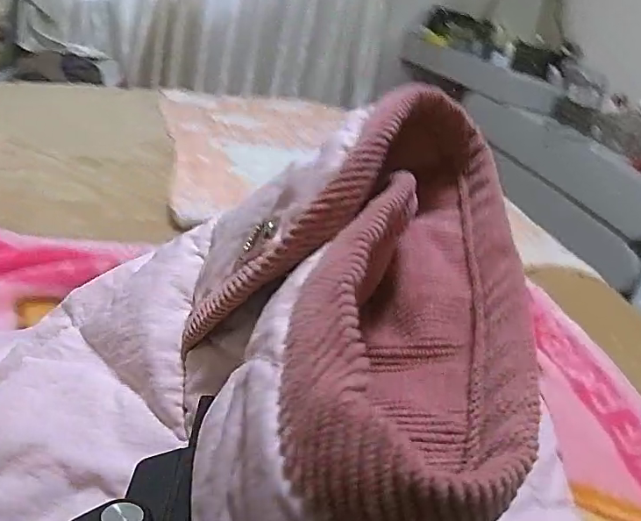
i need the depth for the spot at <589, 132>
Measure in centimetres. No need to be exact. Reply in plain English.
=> The depth of the spot at <589, 132> is 196 cm.
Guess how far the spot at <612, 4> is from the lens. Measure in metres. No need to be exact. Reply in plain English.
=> The spot at <612, 4> sits 1.93 m from the camera.
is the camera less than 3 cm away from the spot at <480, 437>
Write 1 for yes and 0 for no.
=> 0
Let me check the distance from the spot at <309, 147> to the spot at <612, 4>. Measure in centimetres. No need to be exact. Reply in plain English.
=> Straight-line distance, the spot at <309, 147> to the spot at <612, 4>: 172 cm.
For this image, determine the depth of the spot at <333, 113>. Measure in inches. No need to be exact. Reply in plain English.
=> In camera coordinates, the spot at <333, 113> has a depth of 64 in.
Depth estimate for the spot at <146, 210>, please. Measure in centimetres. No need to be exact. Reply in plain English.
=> The spot at <146, 210> sits 80 cm from the camera.
